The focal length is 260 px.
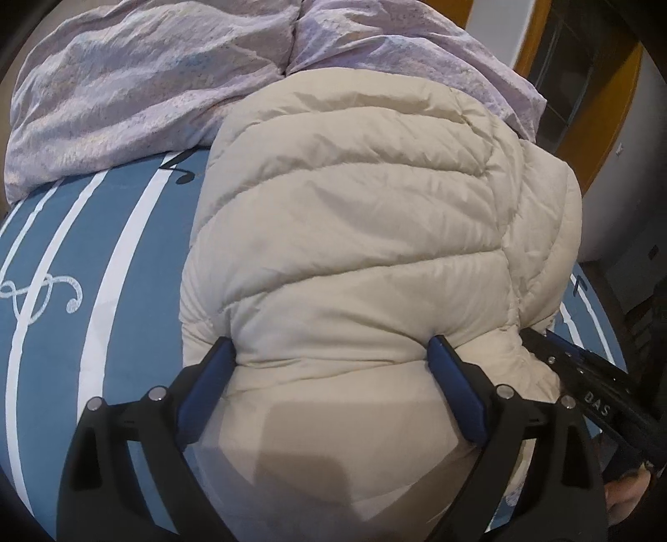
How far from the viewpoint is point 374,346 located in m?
0.094

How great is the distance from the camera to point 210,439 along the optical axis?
0.253 ft

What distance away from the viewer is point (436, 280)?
0.101 metres

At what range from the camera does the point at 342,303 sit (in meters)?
0.091

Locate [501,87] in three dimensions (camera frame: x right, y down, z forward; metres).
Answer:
(0.319, -0.350, 0.308)

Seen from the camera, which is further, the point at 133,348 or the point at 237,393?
the point at 133,348

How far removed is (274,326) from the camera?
92 millimetres

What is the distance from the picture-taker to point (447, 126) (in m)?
0.113

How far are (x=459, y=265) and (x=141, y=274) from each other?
229 mm

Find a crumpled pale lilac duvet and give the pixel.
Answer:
[146, 84]

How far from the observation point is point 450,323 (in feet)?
0.348

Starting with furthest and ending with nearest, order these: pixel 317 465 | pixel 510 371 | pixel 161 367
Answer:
pixel 161 367 > pixel 510 371 > pixel 317 465

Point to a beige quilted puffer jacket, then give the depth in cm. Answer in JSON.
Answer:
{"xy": [354, 234], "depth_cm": 9.6}

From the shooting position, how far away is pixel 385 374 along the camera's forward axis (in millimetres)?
93

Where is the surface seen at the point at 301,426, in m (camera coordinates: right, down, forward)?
(-0.011, 0.055, 0.079)

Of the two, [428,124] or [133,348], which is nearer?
[428,124]

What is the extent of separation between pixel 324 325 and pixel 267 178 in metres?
0.065

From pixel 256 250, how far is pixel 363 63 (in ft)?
1.154

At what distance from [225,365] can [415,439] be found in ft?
0.259
